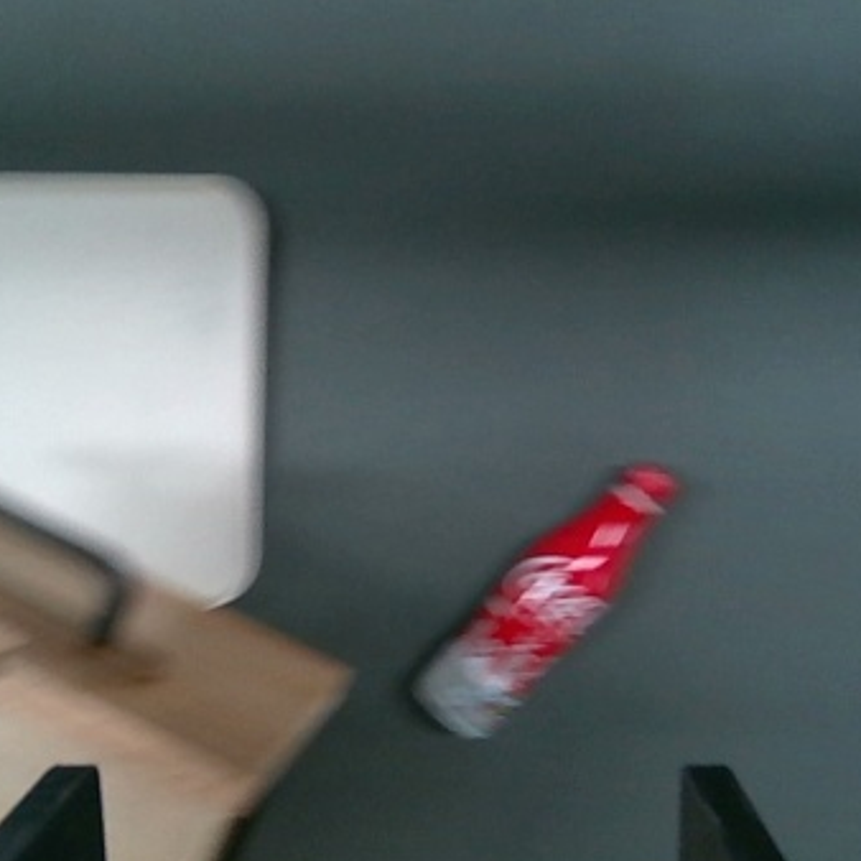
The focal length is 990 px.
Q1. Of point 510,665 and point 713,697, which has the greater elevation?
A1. Point 510,665

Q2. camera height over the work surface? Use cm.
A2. 60.0 cm

